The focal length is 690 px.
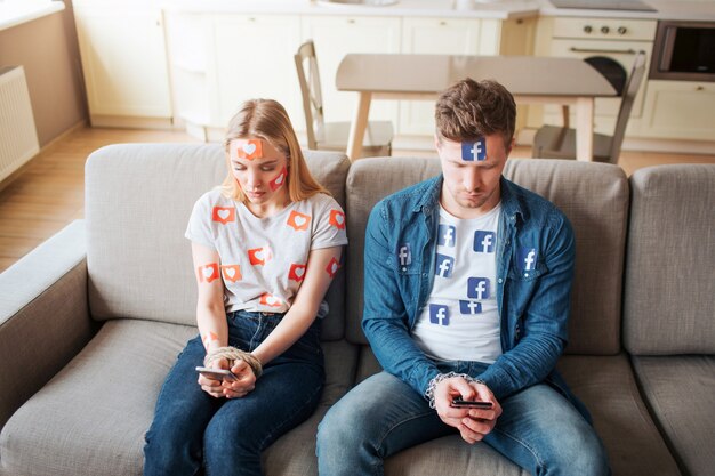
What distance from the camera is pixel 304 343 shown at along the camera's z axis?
5.66 feet

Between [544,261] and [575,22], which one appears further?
[575,22]

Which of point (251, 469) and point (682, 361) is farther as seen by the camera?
point (682, 361)

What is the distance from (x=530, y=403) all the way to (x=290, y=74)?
335cm

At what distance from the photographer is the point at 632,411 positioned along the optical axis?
5.35 feet

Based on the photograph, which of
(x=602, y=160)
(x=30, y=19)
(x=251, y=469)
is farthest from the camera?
(x=30, y=19)

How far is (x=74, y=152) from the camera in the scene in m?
4.45

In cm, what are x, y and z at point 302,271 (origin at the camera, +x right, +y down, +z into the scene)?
(-14, 8, 171)

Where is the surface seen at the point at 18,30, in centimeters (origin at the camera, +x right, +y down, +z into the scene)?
(-197, -121, 402)

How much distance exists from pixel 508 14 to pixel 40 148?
3.00 metres

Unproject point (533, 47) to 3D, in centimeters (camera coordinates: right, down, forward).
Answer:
(113, -123, 444)

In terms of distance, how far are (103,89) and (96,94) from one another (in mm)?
64

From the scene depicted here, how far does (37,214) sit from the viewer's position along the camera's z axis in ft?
11.9

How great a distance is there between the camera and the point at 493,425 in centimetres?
143

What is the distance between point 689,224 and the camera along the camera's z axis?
174cm

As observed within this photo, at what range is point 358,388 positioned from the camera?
5.12 feet

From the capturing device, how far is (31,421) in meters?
1.56

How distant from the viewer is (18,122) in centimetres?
387

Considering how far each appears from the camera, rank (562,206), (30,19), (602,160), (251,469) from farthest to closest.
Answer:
1. (30,19)
2. (602,160)
3. (562,206)
4. (251,469)

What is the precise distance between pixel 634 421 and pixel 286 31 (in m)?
3.38

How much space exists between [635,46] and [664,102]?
0.42 metres

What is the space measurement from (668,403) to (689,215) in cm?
47

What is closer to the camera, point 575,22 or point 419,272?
point 419,272
